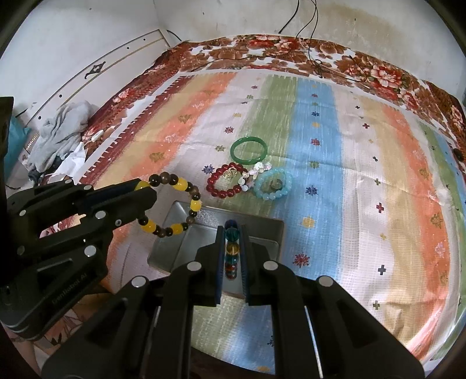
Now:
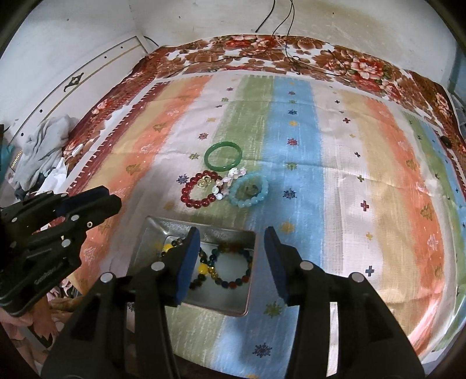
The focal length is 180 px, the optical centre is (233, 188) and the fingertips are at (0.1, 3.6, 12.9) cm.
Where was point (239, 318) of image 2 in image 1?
[258, 308]
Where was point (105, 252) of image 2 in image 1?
[123, 236]
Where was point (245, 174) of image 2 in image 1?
[271, 169]
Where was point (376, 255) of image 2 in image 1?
[388, 255]
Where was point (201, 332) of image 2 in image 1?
[218, 320]
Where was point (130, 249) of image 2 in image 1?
[152, 235]
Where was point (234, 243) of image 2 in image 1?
[259, 233]
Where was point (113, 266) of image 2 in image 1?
[131, 250]
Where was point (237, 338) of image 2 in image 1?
[253, 328]
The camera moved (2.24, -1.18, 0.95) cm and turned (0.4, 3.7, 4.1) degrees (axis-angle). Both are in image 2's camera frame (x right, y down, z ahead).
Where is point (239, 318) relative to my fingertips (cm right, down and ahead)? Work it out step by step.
Same point in image 1: (258, 308)
Lens distortion: too large to triangulate
Depth by eye ~ 18.3 cm
Right of the camera ~ 0.8 cm
Down from the camera ~ 16.4 cm
Offset = (right, down, depth) - fingertips = (0.8, 16.4, 18.3) - (0.1, 3.6, 12.9) = (0.7, 12.8, 5.4) cm
Would closing now pinch that exact spot? no
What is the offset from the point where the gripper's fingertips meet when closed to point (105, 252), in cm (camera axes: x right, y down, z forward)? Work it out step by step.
Same point in image 1: (123, 236)
Lens distortion: too large to triangulate
Depth by eye ~ 24.2 cm
Right of the camera ~ -22.4 cm
Down from the camera ~ 11.1 cm
Offset = (right, down, depth) - fingertips = (-22.4, 11.1, 24.2) - (0.1, 3.6, 12.9) = (-22.5, 7.5, 11.3) cm
Would closing now pinch that exact spot? no
